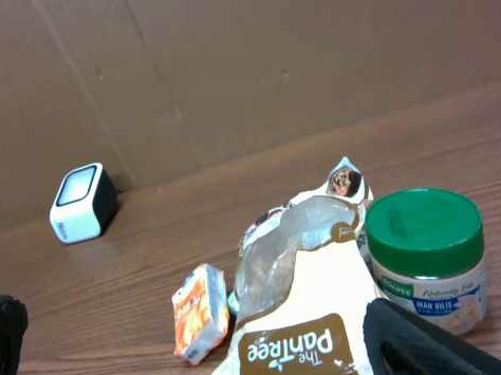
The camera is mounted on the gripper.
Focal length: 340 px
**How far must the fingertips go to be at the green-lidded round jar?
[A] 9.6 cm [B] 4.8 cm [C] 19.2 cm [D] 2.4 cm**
C

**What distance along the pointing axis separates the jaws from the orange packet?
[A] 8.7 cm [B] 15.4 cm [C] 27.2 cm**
B

